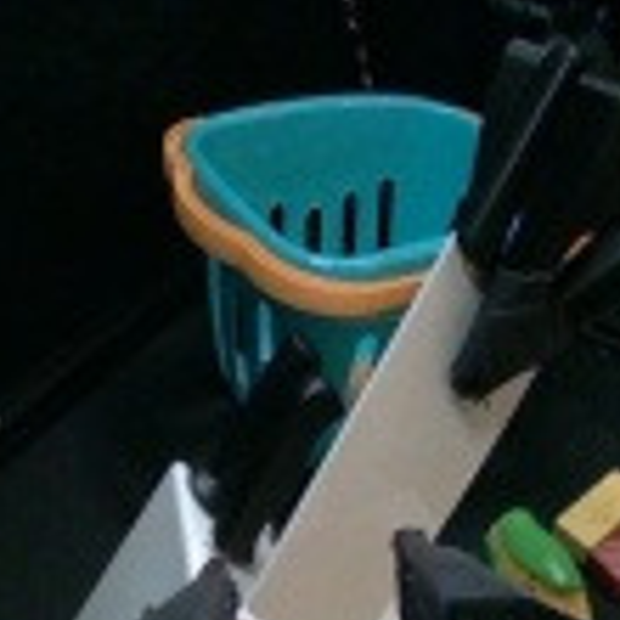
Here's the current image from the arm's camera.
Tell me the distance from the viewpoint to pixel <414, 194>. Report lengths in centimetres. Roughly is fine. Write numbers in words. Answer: Seventy-one centimetres
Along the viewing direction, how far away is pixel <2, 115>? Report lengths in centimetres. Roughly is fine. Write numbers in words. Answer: Fifty-five centimetres
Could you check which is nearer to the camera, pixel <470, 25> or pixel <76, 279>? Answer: Pixel <76, 279>
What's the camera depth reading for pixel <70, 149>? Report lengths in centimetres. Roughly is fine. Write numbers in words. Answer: Sixty-one centimetres
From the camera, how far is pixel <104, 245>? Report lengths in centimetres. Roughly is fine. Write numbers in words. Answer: Sixty-six centimetres
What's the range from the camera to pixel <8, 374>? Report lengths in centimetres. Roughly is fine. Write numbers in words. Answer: Fifty-nine centimetres
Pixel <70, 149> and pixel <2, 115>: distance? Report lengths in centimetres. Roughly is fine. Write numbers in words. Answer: Six centimetres
